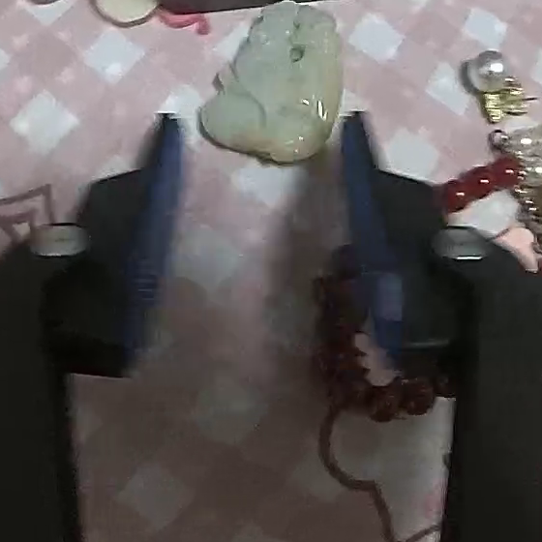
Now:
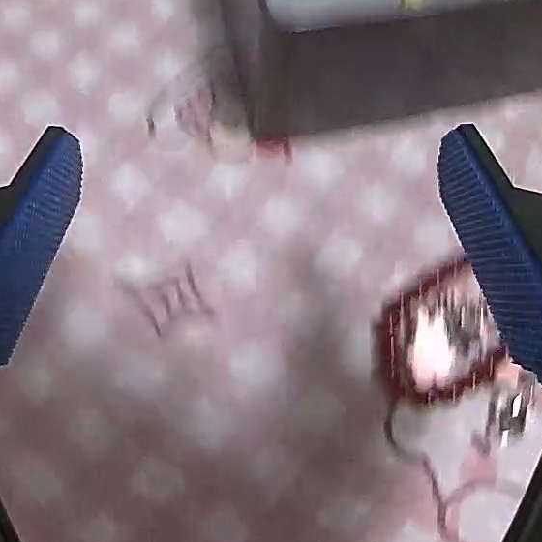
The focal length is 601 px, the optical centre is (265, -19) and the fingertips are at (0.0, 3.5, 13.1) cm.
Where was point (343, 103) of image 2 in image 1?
out of view
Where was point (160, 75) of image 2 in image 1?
out of view
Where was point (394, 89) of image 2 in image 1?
out of view
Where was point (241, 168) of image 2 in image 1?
[134, 41]
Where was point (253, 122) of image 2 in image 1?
out of view
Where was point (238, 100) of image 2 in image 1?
out of view
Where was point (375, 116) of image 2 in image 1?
out of view
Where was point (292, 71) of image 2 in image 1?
out of view
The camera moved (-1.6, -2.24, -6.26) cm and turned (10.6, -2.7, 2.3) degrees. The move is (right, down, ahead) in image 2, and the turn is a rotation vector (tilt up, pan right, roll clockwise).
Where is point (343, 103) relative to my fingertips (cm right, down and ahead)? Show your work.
Match in image 1: out of view, so can't triangulate
Depth by eye ≈ 20.1 cm
Right of the camera = (x − centre x) × depth / focal length = (343 − 265) × 20.1 / 601 = 2.6 cm
Down from the camera = (y − centre y) × depth / focal length = (103 − (-19)) × 20.1 / 601 = 4.1 cm
From the fingertips = (right, down, depth) − fingertips = (2.6, 4.1, 20.1) − (0.0, 3.5, 13.1) = (2.6, 0.6, 7.0) cm
Between the fingers? no
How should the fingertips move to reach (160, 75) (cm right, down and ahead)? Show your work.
Match in image 1: out of view, so can't triangulate
Depth by eye ≈ 23.4 cm
Right of the camera ≈ -4.2 cm
Down from the camera ≈ 3.8 cm
From the fingertips = (right, down, depth) − fingertips = (-4.2, 3.8, 23.4) − (0.0, 3.5, 13.1) = (-4.2, 0.3, 10.3) cm
Between the fingers? no
